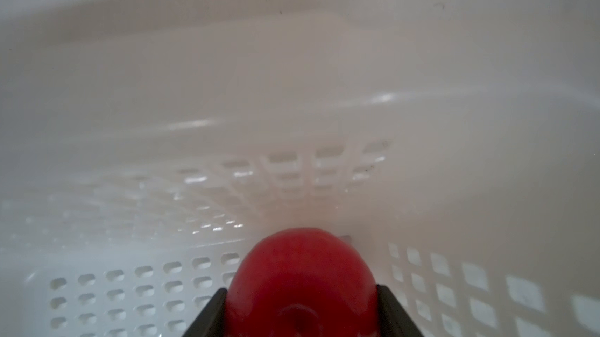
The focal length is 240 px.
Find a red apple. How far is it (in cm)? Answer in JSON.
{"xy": [301, 303], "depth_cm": 6.9}
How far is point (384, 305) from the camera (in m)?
0.074
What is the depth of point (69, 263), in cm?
12.9
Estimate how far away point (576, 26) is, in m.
0.148
